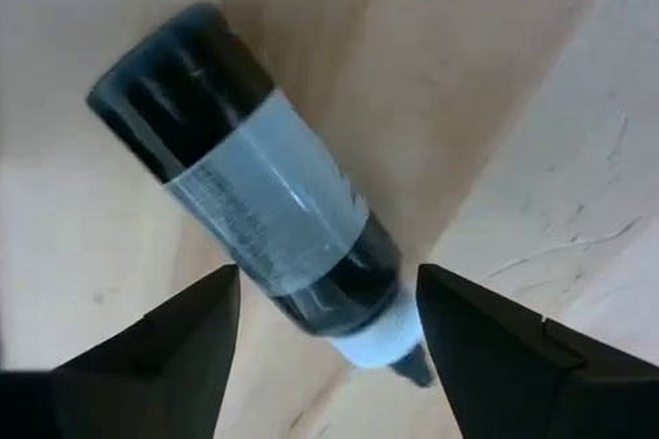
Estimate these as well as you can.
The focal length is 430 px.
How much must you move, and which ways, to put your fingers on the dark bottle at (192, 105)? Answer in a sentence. Getting the fingertips onto the dark bottle requires moving 2.9 cm to the left, 4.5 cm up and 1.3 cm back.
